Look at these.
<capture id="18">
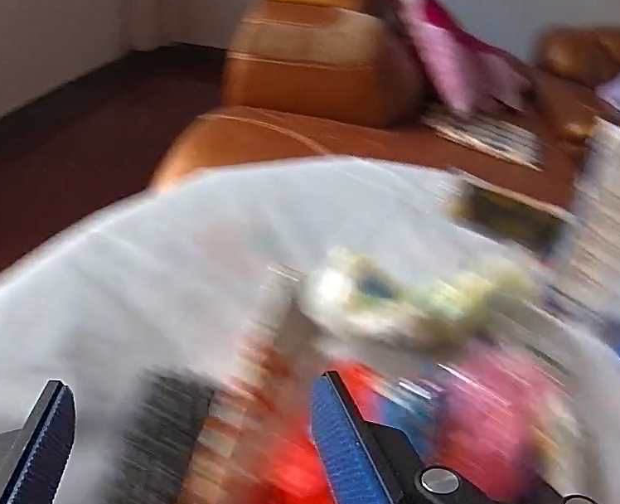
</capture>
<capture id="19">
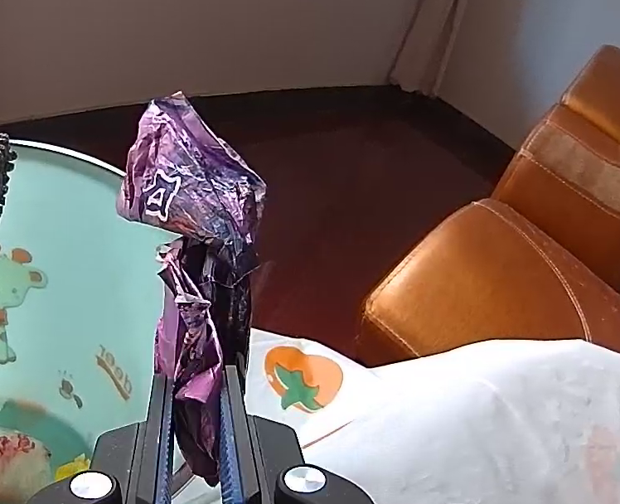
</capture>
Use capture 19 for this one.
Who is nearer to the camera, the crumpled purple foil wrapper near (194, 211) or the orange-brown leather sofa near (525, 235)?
the crumpled purple foil wrapper
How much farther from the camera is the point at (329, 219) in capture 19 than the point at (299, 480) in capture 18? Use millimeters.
1377 mm
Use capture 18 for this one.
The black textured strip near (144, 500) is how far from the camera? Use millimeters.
152 mm
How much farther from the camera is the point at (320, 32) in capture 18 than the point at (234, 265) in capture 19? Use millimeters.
1000 mm
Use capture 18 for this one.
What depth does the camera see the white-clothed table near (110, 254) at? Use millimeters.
278 mm
